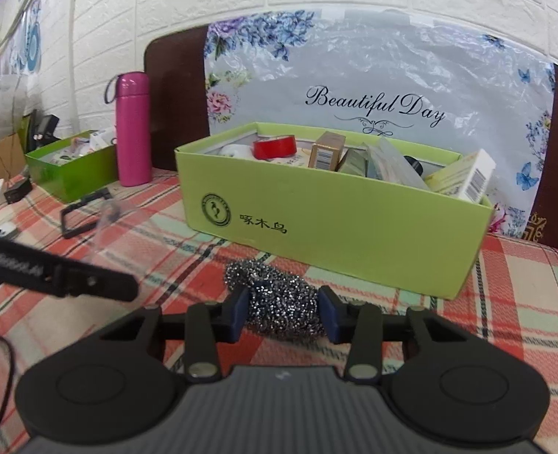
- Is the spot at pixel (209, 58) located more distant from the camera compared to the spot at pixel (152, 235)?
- yes
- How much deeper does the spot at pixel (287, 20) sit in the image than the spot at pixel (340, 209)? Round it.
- 0.08 m
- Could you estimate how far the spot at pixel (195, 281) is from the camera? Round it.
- 0.22 m
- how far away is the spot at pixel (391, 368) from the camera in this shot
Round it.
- 0.15 m
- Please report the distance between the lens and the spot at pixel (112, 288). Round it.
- 0.13 m
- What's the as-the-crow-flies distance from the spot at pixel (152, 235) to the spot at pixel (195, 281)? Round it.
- 0.10 m
